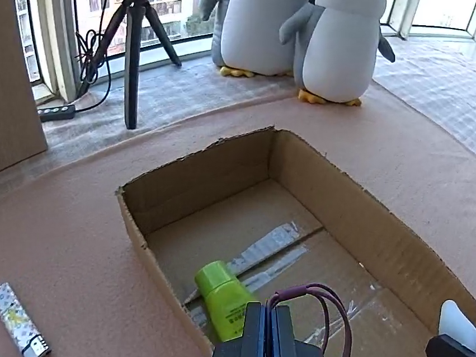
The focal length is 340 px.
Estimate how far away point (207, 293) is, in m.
0.243
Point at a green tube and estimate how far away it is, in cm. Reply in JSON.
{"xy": [226, 296], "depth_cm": 23.9}
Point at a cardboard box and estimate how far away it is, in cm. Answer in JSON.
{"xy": [260, 203], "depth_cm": 33.5}
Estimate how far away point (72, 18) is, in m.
0.361
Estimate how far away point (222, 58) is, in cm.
50.8
